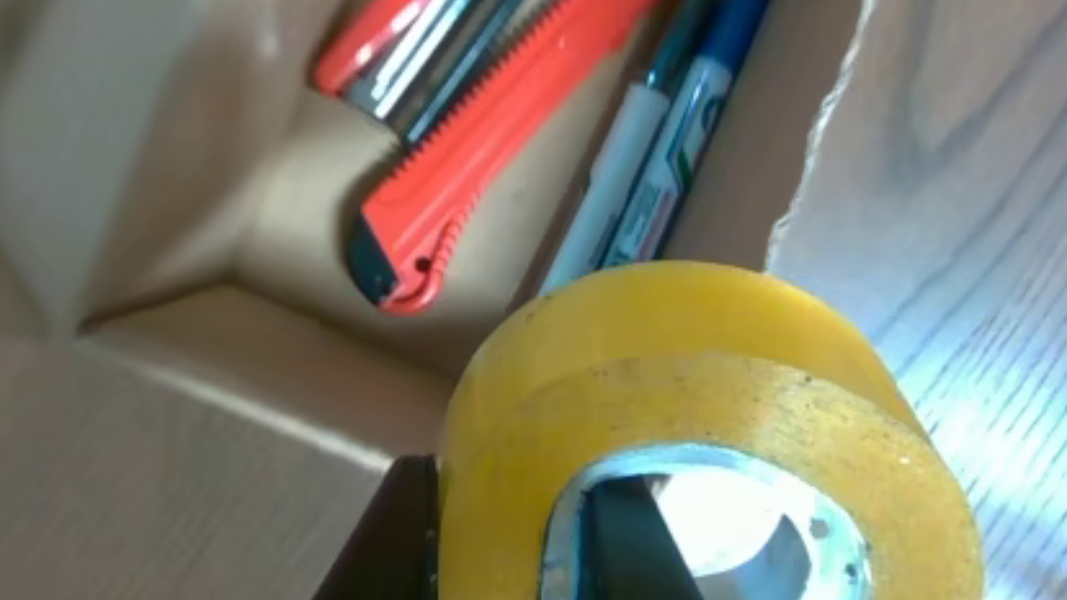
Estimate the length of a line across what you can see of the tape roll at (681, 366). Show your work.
Real size ≈ 4.5 cm
Opposite edges: (443, 465), (941, 462)
Size in the image = √((941 - 443)² + (465 - 462)²) = 498 px
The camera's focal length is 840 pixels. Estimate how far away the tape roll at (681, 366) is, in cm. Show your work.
Depth = focal length · real size / size in the image = 840 · 4.5 / 498 = 7.6 cm
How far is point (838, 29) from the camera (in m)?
0.204
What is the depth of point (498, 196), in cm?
28.1
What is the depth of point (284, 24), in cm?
24.4
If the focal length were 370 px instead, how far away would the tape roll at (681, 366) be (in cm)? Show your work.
Depth = focal length · real size / size in the image = 370 · 4.5 / 498 = 3.3 cm
